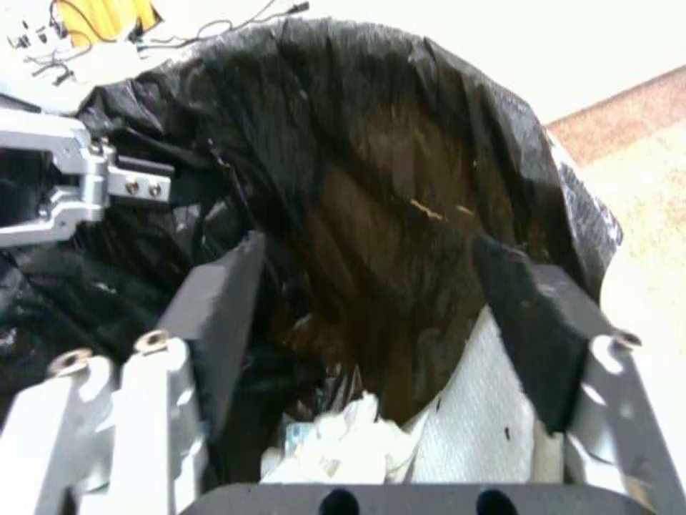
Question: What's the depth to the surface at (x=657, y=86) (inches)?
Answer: 37.9 inches

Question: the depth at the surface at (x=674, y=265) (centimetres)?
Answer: 62.8 centimetres

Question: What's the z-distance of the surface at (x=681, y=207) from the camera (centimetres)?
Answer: 70.7 centimetres

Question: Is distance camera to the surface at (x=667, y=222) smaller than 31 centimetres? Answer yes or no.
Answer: no

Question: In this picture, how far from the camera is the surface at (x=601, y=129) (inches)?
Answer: 34.7 inches

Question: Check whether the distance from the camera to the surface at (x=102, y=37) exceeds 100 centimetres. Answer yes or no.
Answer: yes

